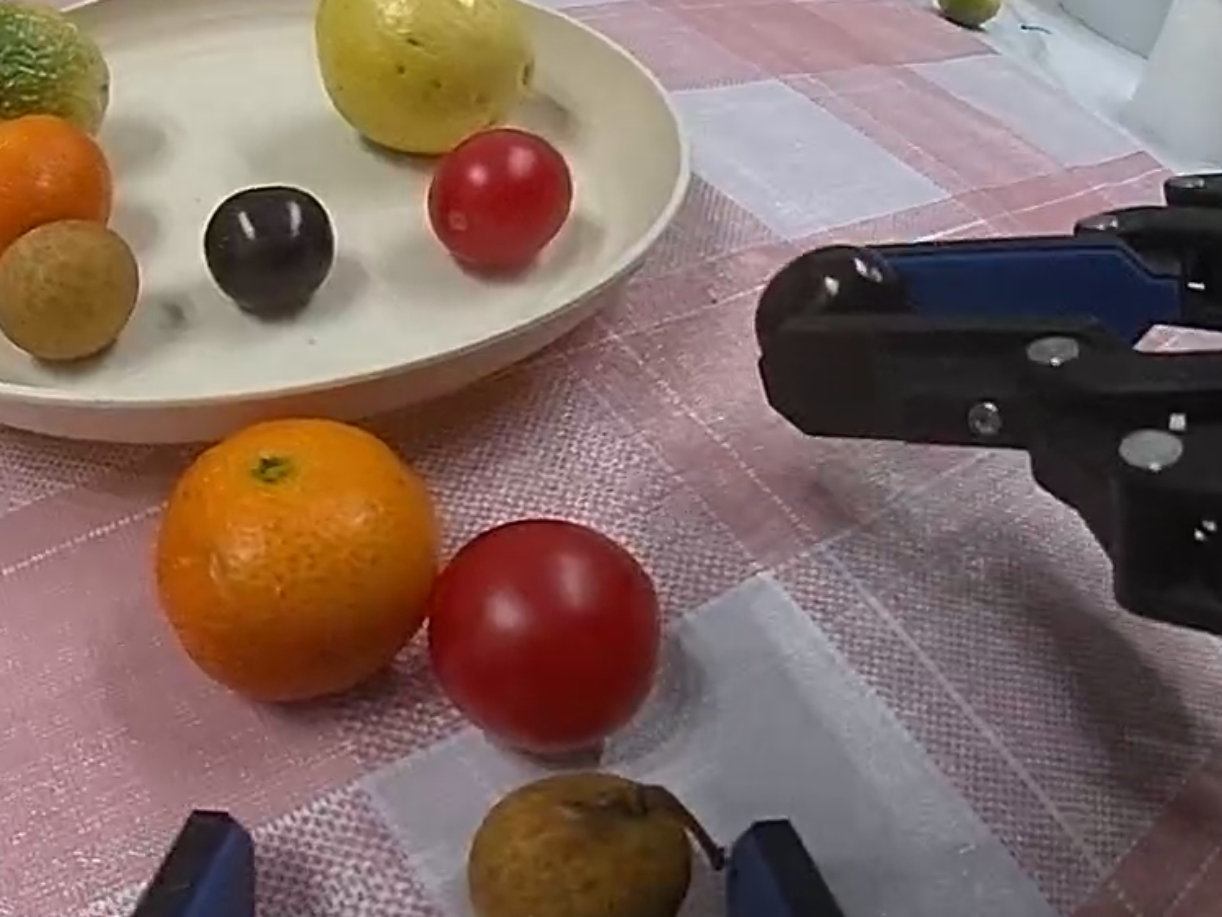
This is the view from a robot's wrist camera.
Query: To put the red tomato @ x=545, y=633 where the dark plum is, should it go right or left in the photo?
Result: Left
Query: To be placed on the cream plate @ x=615, y=92, does the brown longan have to go down or up in the frame?
Result: Up
Query: The brown longan stays put; if you carried the dark plum there, would you move it right or left across the image?
Result: Right
Query: in this photo, which way does the cream plate @ x=615, y=92 have to slide to end up at the dark plum: right or left?
Result: Left
Query: Which vertical direction in the frame gets the cream plate @ x=615, y=92 over to the dark plum?
Result: Down
